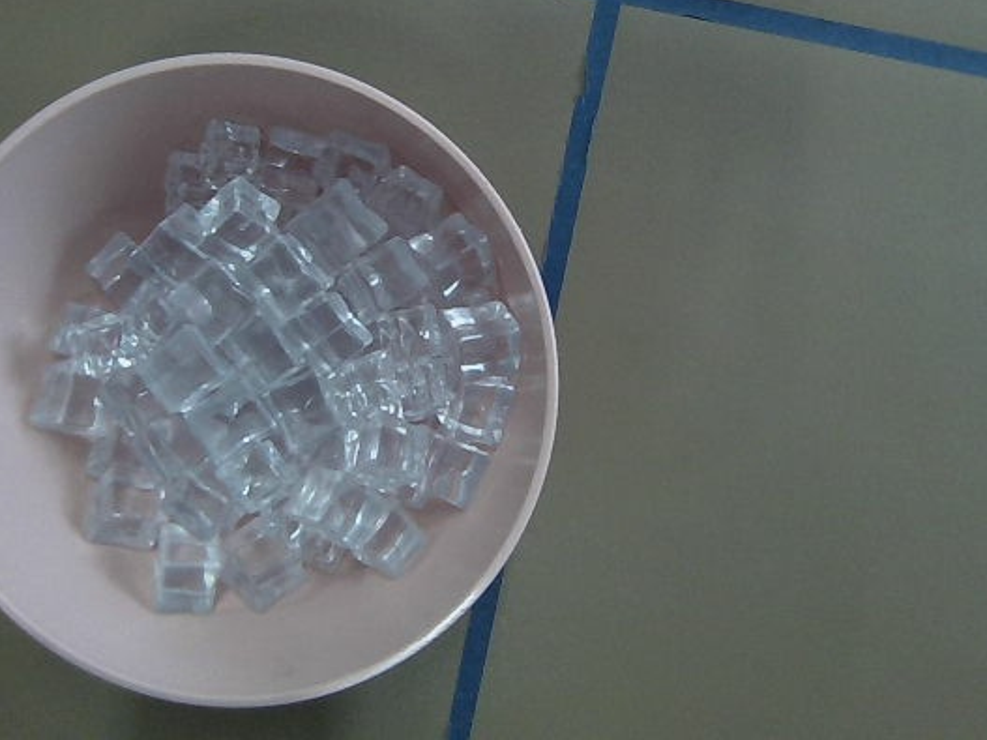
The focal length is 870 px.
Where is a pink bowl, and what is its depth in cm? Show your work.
Position in the image: (75, 173)
Opposite edges: (231, 55), (231, 705)
Apparent size = 705 - 55 = 650 px
Actual size ≈ 20.1 cm
Depth = focal length * actual size / apparent size = 870 * 20.1 / 650 = 26.9 cm
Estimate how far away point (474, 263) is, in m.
0.31
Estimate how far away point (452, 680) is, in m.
0.36
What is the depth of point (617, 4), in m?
0.35
